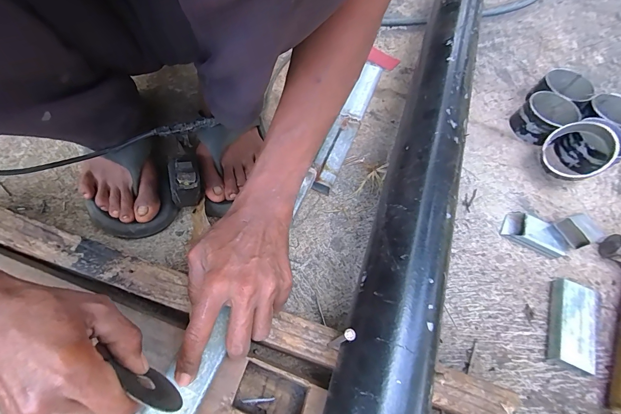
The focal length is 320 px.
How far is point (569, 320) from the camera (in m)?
0.350
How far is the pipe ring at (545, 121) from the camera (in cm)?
50.1
